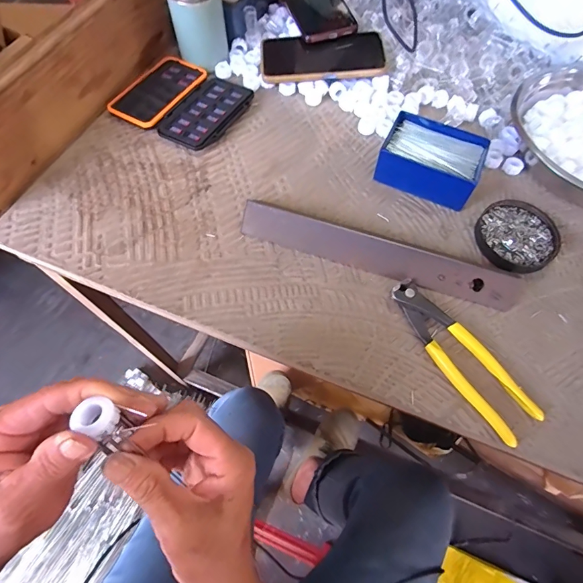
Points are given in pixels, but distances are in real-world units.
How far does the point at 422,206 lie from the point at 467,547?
3.061 ft

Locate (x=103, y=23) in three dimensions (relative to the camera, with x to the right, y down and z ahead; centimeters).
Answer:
(-21.6, -31.0, 45.5)

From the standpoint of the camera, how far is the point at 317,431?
91.0 centimetres

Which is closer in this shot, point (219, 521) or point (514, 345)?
point (219, 521)

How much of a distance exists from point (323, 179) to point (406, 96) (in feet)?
0.604

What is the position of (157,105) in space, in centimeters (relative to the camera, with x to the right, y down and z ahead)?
(-16.9, -23.7, 49.9)

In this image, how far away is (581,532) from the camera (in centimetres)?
89.4

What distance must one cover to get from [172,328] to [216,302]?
0.885m

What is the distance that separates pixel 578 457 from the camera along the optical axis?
31.9cm

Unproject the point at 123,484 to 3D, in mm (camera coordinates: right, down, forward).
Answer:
(-90, 104, 218)

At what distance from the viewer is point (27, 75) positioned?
0.398 meters

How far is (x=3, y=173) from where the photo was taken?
42.2 cm

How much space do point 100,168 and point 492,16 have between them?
0.583 m

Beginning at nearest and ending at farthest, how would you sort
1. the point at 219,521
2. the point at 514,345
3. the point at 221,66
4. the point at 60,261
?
the point at 219,521, the point at 514,345, the point at 60,261, the point at 221,66

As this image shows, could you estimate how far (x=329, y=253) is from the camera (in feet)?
1.319

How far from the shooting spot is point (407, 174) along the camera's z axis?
0.428m

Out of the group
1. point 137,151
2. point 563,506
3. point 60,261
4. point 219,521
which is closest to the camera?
point 219,521

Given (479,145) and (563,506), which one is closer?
(479,145)

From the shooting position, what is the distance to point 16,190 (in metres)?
0.446

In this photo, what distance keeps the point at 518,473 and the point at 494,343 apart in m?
0.804

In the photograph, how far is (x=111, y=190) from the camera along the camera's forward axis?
44.9 centimetres

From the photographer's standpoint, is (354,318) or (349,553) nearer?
(354,318)

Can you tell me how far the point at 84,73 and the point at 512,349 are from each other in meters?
0.559
